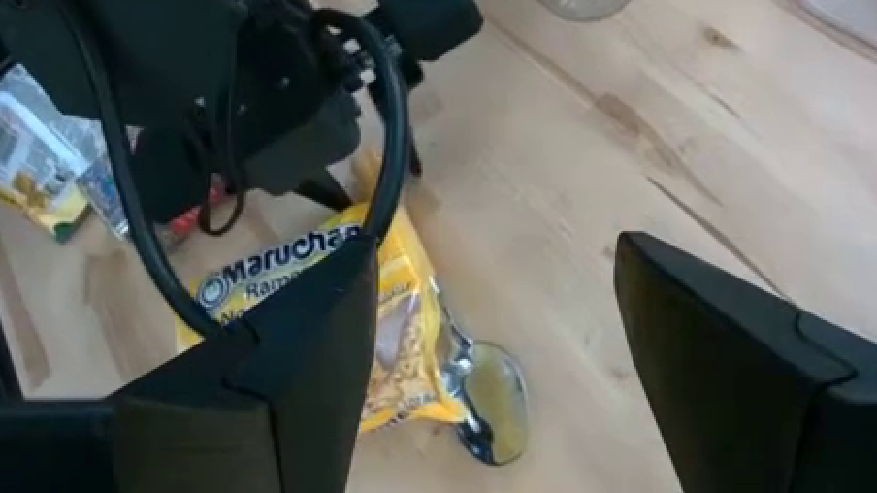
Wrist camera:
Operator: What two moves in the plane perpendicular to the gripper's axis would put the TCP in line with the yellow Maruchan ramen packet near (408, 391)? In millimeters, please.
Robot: The gripper should go 30 mm to the left and 136 mm down.
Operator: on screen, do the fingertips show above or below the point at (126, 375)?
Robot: The fingertips appear above the point at (126, 375) in the shot.
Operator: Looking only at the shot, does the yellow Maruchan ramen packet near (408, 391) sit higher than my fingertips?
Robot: No.
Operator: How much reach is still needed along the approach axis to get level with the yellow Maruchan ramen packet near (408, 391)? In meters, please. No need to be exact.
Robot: Looks like 0.13 m.
